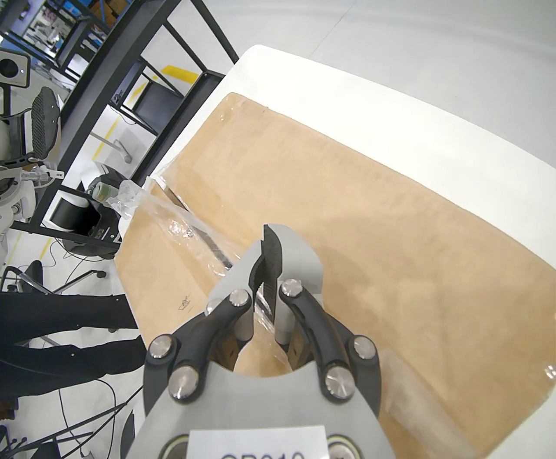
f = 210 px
In this image, the depth of pixel column 170, row 371 is roughly 2.5 in.
The scene depth at pixel column 73, row 251 is 49.1 in.
From the lens, pixel column 123, row 410 is about 46.4 in away.
Pixel column 74, row 121 has a depth from the camera of 24.0 in.
Out of pixel column 210, row 339 and pixel column 111, row 230, closest to the camera is pixel column 210, row 339.
distance from pixel column 73, row 46 to pixel column 74, row 121 is roughly 38.7 in
